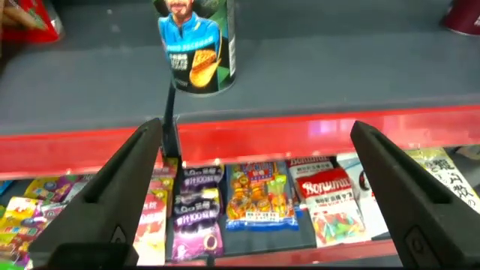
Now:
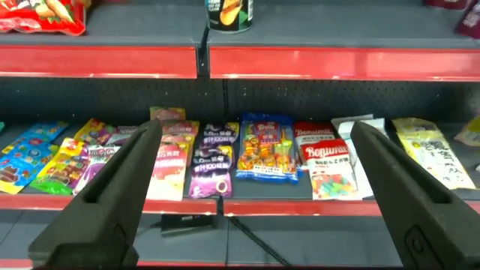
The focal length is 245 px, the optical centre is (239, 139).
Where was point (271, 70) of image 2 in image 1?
[269, 150]
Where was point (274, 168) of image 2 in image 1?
[269, 213]
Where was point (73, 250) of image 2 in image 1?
on the gripper
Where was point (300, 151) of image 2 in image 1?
[296, 186]
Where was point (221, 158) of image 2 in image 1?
[207, 204]
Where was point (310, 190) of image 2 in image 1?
[313, 235]
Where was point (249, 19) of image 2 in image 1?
[231, 74]
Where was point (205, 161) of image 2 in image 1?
[188, 210]
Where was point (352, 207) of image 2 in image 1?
[360, 249]
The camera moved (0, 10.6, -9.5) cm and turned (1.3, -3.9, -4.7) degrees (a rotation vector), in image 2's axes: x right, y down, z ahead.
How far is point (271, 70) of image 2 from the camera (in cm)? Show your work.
Match in image 1: (269, 150)
Lens distortion: small
Without the rotation = (269, 150) rotated by (-1.3, 3.9, 4.7) degrees = (285, 159)
Parallax in y = 159 - 70 = 89 px
Pixels from centre = 159 - 139 = 20 px
Depth = (focal length × move down - pixels from centre × move ahead) / parallax = (245 × 10.6 - 20 × (-9.5)) / 89 = (2597 - (-190)) / 89 = 2787 / 89 = 31.3 cm
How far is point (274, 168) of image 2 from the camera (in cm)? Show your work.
Match in image 1: (269, 213)
Lens distortion: small
Without the rotation = (269, 213) rotated by (-1.3, 3.9, 4.7) degrees = (280, 223)
Parallax in y = 223 - 168 = 55 px
Pixels from centre = 223 - 139 = 84 px
Depth = (focal length × move down - pixels from centre × move ahead) / parallax = (245 × 10.6 - 84 × (-9.5)) / 55 = (2597 - (-798)) / 55 = 3395 / 55 = 61.7 cm
